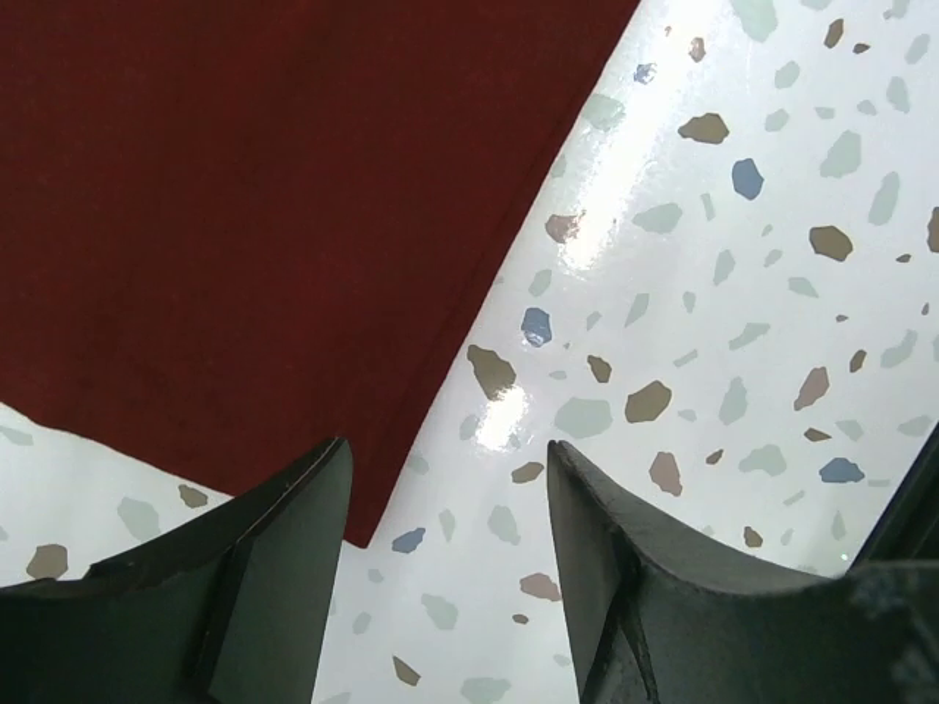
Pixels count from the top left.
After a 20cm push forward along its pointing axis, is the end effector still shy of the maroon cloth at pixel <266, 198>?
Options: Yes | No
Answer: No
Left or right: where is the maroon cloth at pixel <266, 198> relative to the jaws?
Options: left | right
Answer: left
